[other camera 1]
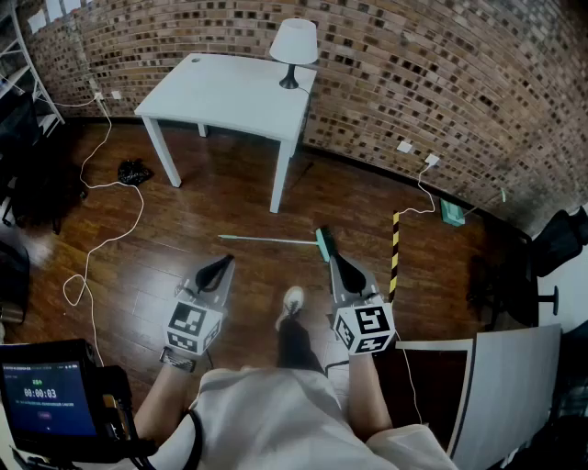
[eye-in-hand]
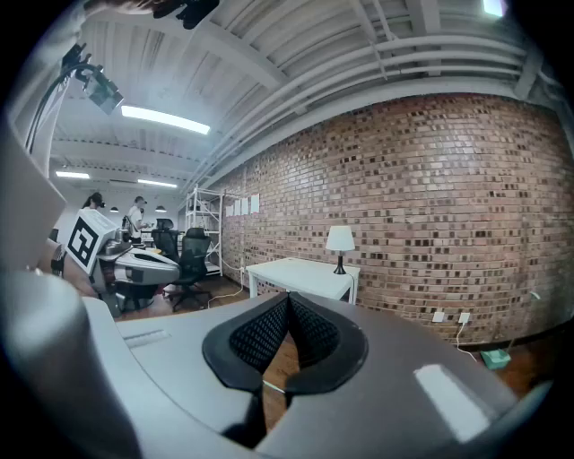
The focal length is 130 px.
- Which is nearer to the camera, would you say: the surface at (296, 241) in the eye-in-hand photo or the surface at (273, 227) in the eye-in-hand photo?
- The surface at (296, 241) in the eye-in-hand photo is closer to the camera.
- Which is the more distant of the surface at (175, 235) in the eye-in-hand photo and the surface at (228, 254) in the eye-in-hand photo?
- The surface at (228, 254) in the eye-in-hand photo is the farther one.
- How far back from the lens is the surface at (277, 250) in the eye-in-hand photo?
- Looks like 1.77 m.
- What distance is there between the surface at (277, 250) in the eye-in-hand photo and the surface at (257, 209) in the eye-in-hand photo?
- About 0.74 m, straight-line.
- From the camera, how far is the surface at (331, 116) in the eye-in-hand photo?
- I'd estimate 1.30 m.
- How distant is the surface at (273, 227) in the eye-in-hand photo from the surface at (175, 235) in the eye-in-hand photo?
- 1.67 m
